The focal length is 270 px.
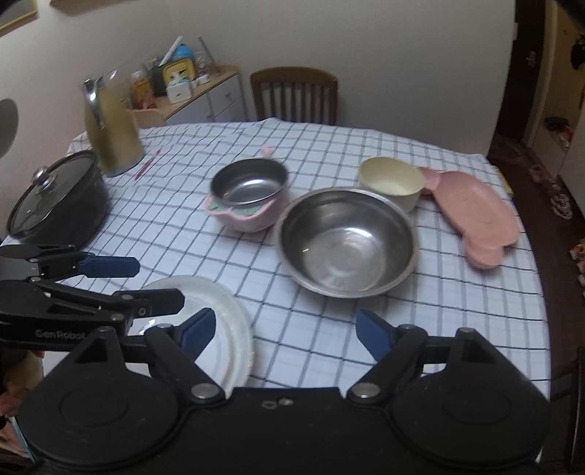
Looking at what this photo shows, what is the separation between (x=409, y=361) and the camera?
0.227ft

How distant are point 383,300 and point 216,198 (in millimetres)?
268

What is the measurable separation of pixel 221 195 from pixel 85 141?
2.224 ft

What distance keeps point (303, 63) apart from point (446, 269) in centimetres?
113.7

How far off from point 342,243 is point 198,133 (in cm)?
54.9

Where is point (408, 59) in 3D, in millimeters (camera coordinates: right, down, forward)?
(523, -815, 873)

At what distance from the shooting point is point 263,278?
1.215ft

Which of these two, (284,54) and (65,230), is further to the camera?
(284,54)

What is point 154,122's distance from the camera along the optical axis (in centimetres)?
79.1

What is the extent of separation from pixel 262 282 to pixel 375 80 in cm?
111.5

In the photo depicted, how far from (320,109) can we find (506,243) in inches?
40.95

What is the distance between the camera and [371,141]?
590mm

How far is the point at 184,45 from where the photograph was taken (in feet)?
3.359

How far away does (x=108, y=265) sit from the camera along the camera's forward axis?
0.610ft

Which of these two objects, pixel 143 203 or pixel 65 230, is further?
pixel 143 203

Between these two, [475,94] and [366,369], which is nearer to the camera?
[366,369]

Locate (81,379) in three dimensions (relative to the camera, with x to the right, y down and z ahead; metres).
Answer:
(-0.053, 0.033, 0.049)

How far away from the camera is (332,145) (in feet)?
1.918

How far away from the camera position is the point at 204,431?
4.3 cm

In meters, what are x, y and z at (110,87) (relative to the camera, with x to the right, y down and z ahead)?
(-0.679, -0.620, 0.743)

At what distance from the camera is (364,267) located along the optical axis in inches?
14.45

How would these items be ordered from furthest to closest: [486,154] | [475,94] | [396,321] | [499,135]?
[499,135], [486,154], [475,94], [396,321]

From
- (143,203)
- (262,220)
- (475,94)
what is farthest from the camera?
(475,94)
